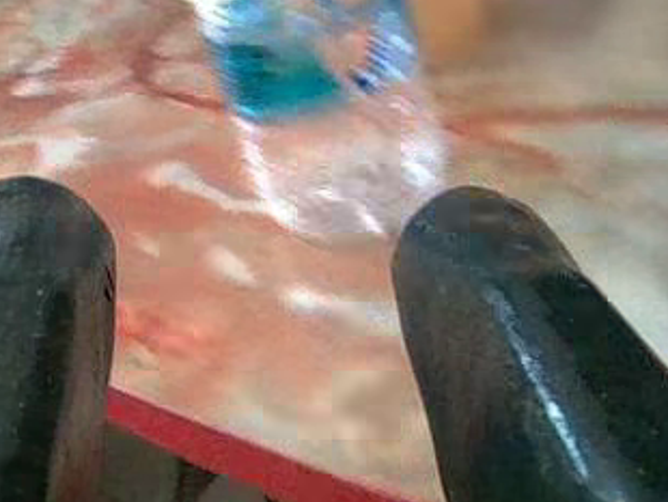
Can you tell how far the surface at (x=272, y=31) is from the camera? Give it in inches. Answer: 8.3
The surface at (x=102, y=341) — depth? Give it in inches. Answer: 3.7
What's the z-distance of the surface at (x=559, y=134) from the camera? Give it in inches. Answer: 10.9
